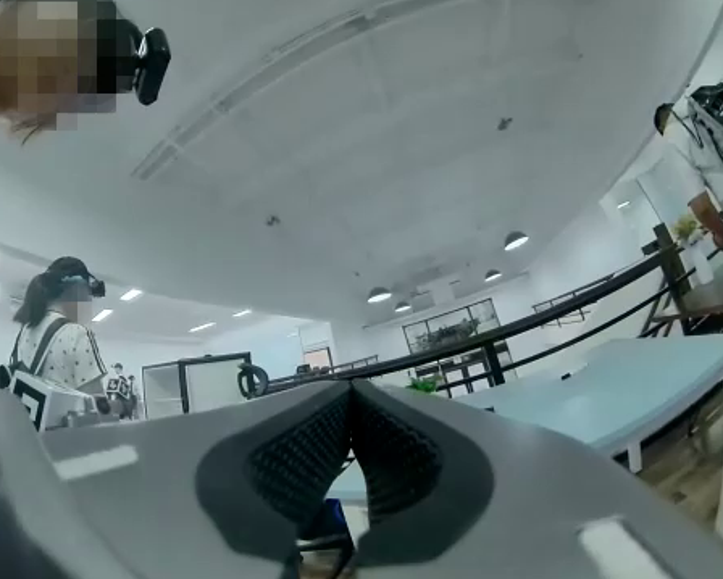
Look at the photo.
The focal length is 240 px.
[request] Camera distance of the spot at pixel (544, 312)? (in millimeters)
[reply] 1267 millimeters
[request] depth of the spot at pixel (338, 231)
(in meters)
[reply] 4.611 meters
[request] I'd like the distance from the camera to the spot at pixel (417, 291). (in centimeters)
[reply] 688.5 centimeters
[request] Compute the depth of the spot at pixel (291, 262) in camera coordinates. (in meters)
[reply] 4.465 meters
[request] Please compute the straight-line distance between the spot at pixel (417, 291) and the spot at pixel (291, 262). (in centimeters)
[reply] 382.3 centimeters
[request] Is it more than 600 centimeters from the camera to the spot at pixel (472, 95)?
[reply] No
